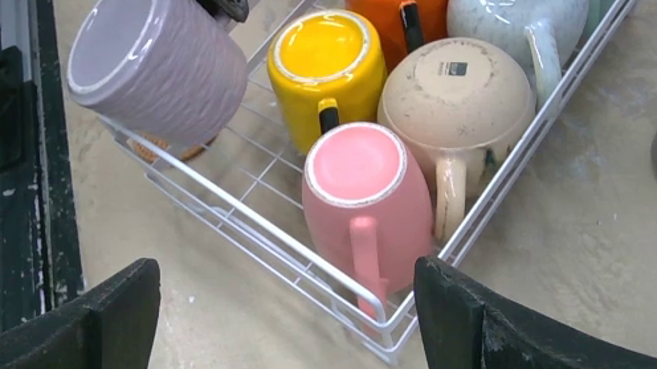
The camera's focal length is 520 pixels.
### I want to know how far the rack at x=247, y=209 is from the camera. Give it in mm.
310 mm

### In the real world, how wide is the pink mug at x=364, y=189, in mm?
73 mm

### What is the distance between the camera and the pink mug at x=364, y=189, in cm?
28.4 cm

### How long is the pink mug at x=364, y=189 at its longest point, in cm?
10.5 cm

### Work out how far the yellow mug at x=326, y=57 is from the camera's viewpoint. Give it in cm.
36.3 cm

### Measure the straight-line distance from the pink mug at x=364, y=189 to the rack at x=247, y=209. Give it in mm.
72 mm

